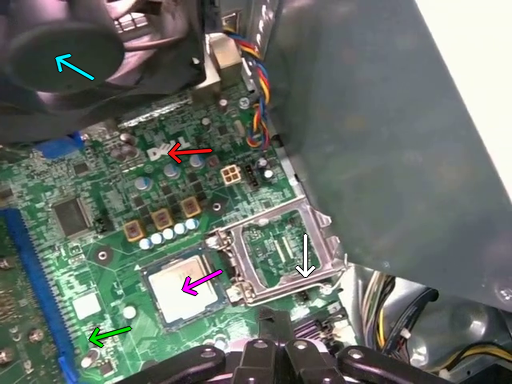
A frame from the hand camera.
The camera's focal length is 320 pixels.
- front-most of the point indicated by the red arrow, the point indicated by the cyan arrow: The point indicated by the cyan arrow.
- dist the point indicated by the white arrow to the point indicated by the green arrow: 132mm.
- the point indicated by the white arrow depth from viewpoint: 182mm.
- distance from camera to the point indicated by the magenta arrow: 189mm.
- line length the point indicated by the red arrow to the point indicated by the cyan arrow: 104mm.
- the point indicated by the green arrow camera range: 186mm.
